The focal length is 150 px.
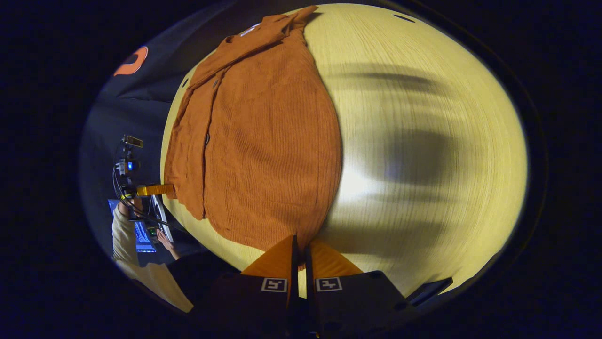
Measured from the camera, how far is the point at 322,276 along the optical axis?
7.1 cm

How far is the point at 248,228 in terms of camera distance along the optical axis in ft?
0.56

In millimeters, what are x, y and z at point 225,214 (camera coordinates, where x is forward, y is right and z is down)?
(193, -111, 69)

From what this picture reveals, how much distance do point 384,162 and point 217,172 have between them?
0.21 meters

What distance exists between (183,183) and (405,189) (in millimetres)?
420

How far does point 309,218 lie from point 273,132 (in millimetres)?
105

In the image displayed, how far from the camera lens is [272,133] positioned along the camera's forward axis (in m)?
0.16

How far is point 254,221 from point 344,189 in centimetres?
11.2

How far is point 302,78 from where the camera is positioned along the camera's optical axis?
0.459 feet

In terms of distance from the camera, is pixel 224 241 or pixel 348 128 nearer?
pixel 348 128

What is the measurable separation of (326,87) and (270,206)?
15.5cm

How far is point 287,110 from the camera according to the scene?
14.7cm

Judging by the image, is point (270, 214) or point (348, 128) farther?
point (270, 214)

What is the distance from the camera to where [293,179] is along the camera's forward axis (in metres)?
0.14

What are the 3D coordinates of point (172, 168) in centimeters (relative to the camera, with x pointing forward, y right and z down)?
(33.0, -39.1, -1.5)

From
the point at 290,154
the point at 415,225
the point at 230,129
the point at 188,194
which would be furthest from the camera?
the point at 188,194

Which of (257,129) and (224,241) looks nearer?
(257,129)

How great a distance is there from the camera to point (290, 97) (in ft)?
0.48

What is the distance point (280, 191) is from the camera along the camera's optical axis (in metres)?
0.15

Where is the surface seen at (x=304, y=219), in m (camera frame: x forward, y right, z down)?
(0.137, 0.002, 0.050)

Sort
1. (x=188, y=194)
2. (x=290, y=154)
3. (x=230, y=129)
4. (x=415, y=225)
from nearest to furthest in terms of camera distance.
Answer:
(x=415, y=225) < (x=290, y=154) < (x=230, y=129) < (x=188, y=194)

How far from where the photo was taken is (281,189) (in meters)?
0.15

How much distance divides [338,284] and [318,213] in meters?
0.08
